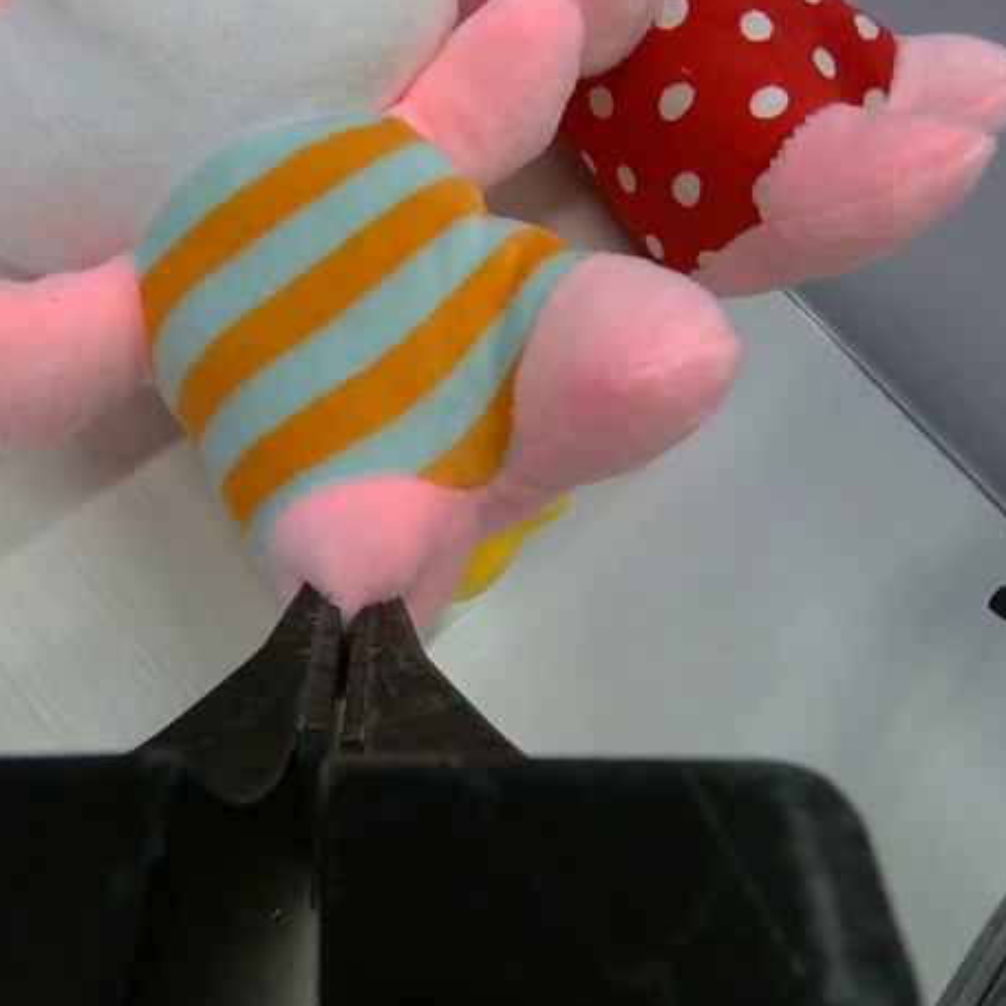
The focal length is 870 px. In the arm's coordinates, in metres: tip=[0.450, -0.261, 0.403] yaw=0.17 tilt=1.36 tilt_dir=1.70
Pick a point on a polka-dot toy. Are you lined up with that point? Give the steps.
Polka-dot toy: pixel (751, 45)
Where the gripper would land if lowered straight down: (353, 591)
Offset right in the image ≈ 0.083 m
Offset up in the image ≈ 0.124 m
Image right, in the arm's axes = (cos(yaw), sin(yaw)) = (cos(0.17), sin(0.17)) = (0.986, 0.169)
Image up, in the arm's axes = (-sin(yaw), cos(yaw)) = (-0.169, 0.986)
Move = offset right · image right + offset up · image up = 0.083 · (0.986, 0.169) + 0.124 · (-0.169, 0.986) = (0.061, 0.136) m
New position = tip + move = (0.450, -0.261) + (0.061, 0.136) = (0.511, -0.125) m
Distance to move = √(0.061² + 0.136²) = 0.149 m
Lined up (within 0.02 m)? 0.149 ≥ 0.02, so no
